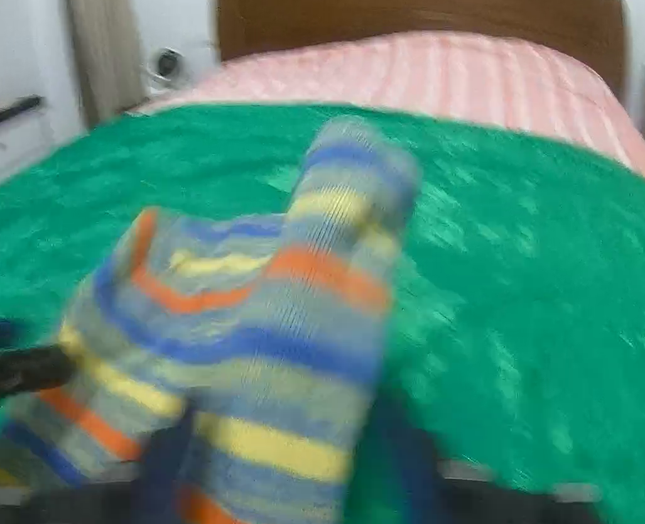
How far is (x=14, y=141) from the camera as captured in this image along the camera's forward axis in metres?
1.537

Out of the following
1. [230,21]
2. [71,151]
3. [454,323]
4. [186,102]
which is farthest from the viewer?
[230,21]

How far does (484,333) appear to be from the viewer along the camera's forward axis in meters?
0.268

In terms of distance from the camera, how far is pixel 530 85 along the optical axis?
99.6cm

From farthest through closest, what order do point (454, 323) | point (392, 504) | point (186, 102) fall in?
1. point (186, 102)
2. point (454, 323)
3. point (392, 504)

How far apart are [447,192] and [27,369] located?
466 millimetres

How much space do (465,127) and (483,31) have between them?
34.22 inches

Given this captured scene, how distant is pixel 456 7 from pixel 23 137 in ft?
7.223

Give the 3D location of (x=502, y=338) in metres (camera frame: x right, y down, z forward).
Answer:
(0.135, 0.054, 0.264)

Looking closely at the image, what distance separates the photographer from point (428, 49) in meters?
1.143

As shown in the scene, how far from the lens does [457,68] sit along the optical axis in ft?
3.518

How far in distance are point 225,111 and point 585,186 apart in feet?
2.621

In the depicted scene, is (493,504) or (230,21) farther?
(230,21)

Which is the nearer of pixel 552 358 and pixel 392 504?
pixel 392 504

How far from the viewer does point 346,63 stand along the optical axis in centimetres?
129.0

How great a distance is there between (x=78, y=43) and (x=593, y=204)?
8.041ft

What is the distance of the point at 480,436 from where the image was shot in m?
0.198

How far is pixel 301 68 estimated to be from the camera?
136.6 cm

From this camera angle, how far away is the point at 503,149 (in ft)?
2.042

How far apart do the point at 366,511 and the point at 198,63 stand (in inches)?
87.32

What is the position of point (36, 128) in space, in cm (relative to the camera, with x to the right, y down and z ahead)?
(-157.1, -80.0, 164.6)

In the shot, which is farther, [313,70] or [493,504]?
[313,70]

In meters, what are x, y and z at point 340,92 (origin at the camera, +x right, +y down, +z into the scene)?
(0.063, -0.509, 1.089)
